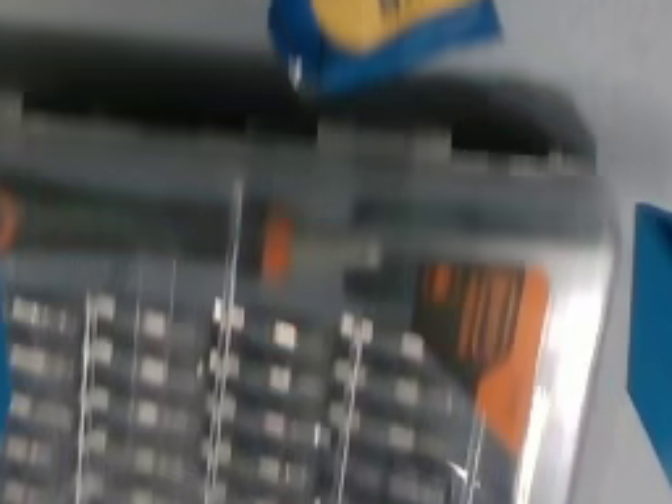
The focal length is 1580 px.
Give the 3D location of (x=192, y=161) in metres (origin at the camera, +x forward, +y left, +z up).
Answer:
(0.293, 0.027, 0.017)

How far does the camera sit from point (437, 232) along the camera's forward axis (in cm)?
29.6

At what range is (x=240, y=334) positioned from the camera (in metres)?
0.304

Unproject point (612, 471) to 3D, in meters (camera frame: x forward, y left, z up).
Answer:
(0.342, -0.060, -0.047)

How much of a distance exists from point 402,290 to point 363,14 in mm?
57

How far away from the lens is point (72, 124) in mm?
292

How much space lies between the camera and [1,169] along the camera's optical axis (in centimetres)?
29.1

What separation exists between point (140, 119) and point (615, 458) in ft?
0.416

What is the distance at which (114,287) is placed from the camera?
0.300 m

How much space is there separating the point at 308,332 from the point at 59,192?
0.054 meters

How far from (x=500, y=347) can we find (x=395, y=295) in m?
0.022

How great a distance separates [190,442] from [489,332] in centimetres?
6.3

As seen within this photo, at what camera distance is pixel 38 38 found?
0.980 feet

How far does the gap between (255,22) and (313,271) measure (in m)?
0.048

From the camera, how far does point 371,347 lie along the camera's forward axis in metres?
0.304

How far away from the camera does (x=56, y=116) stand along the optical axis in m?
0.294

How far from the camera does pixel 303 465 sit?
0.315 meters

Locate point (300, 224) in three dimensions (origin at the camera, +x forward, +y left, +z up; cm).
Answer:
(29.6, 0.7, 0.5)
